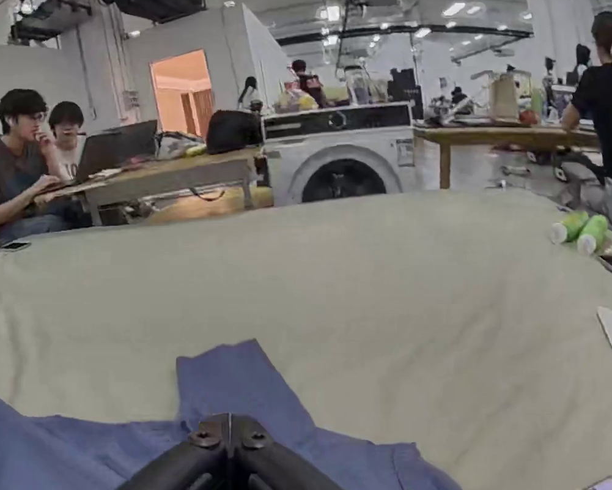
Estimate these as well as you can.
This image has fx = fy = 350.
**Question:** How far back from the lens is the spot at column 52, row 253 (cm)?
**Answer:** 86.7

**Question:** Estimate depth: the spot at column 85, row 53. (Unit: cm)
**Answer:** 474.4

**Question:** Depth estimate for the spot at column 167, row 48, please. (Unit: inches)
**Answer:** 211.2

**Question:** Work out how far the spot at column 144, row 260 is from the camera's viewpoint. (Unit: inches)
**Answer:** 29.0

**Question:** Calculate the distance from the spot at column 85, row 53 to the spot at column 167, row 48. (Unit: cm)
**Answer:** 151.5

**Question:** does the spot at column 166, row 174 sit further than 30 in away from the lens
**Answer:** yep

